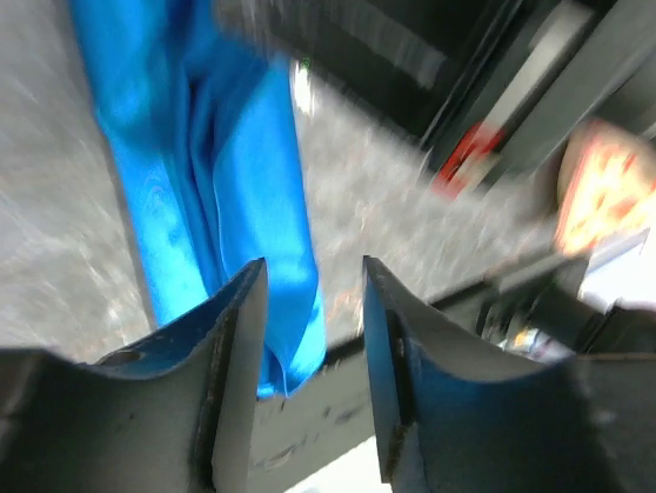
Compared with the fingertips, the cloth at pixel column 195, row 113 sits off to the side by 2 inches left.
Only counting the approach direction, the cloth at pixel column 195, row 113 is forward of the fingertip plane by 3 inches.
